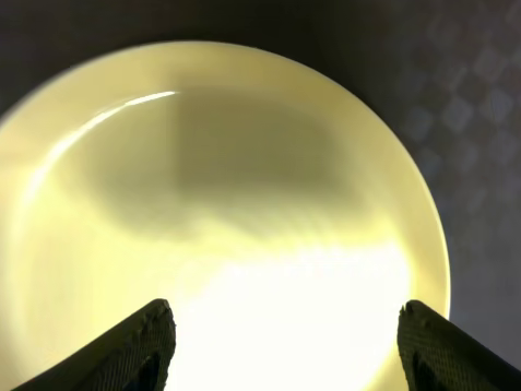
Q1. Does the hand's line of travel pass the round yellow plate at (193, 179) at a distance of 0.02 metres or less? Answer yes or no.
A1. No

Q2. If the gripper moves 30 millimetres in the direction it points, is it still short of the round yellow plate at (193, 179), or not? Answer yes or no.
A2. Yes

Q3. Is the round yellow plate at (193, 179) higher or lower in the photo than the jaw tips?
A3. Higher

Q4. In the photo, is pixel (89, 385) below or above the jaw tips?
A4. Below

